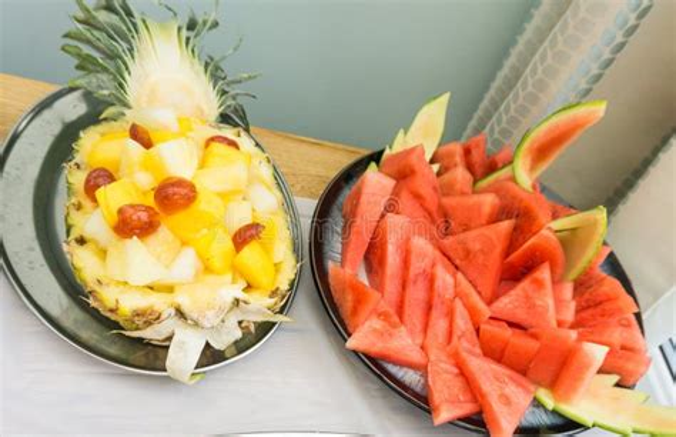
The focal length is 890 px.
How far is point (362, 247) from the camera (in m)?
0.730
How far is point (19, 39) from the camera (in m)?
0.866
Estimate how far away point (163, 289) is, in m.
0.598
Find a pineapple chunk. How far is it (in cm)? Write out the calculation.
Location: (133, 263)
Edge pixels: (107, 252), (164, 276)
Size in pixels = √((164 - 107)² + (276 - 252)²) = 62 px
True size ≈ 4.1 cm
Distance from the camera = focal length × true size / size in pixels = 890 × 4.1 / 62 = 58.9 cm
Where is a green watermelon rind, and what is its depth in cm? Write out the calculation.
Location: (541, 127)
Edge pixels: (514, 173), (603, 100)
Size in pixels = √((603 - 514)² + (173 - 100)²) = 115 px
True size ≈ 10.2 cm
Distance from the camera = focal length × true size / size in pixels = 890 × 10.2 / 115 = 78.9 cm
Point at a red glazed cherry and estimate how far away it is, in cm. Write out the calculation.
Location: (136, 220)
Edge pixels: (116, 224), (159, 217)
Size in pixels = √((159 - 116)² + (224 - 217)²) = 44 px
True size ≈ 2.9 cm
Distance from the camera = focal length × true size / size in pixels = 890 × 2.9 / 44 = 58.7 cm
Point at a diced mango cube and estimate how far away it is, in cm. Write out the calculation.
Location: (117, 197)
Edge pixels: (101, 209), (136, 186)
Size in pixels = √((136 - 101)² + (209 - 186)²) = 42 px
True size ≈ 2.7 cm
Distance from the camera = focal length × true size / size in pixels = 890 × 2.7 / 42 = 57.2 cm
